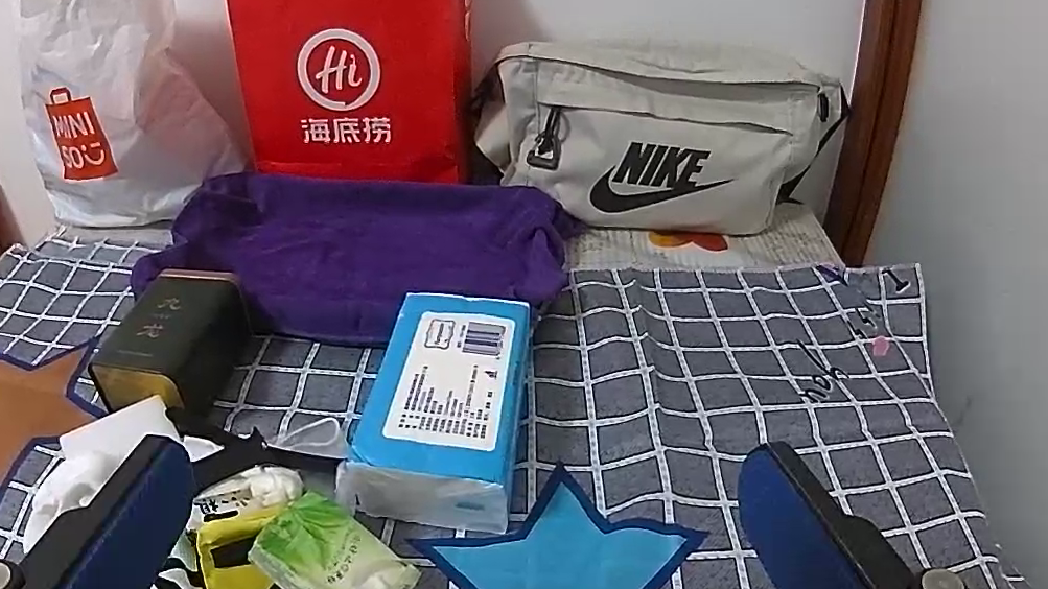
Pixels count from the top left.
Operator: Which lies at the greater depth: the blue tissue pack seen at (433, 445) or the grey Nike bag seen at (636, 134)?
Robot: the grey Nike bag
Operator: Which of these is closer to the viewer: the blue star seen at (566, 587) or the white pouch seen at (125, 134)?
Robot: the blue star
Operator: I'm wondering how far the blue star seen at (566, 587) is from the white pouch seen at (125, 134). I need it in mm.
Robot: roughly 559 mm
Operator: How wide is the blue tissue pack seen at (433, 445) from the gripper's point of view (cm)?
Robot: roughly 9 cm
